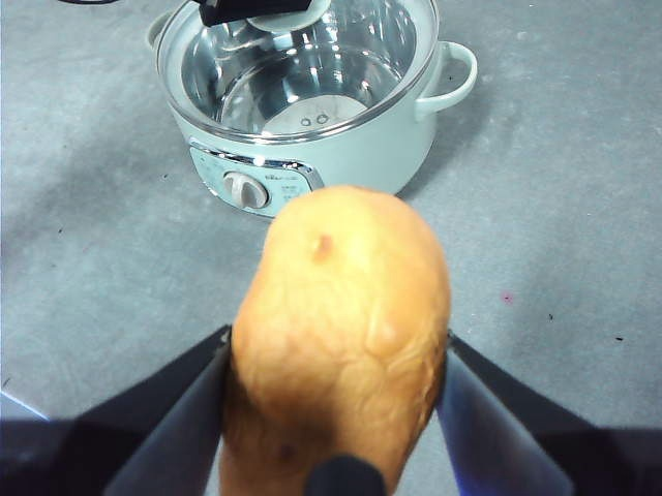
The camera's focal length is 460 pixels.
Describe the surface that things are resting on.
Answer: A grey, lightly speckled surface
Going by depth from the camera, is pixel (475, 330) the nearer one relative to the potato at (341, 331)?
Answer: Nope.
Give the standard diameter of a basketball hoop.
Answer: 18 inches (about 46 cm)
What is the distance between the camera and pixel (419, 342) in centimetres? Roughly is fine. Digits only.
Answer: 10
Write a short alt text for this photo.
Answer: Gripped orange-brown lump near a pale electric pot
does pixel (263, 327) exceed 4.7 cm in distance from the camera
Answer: Yep.
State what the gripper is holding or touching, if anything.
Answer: The gripper is holding a lumpy orange-brown object that looks like a potato.
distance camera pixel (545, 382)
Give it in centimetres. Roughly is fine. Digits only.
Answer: 37
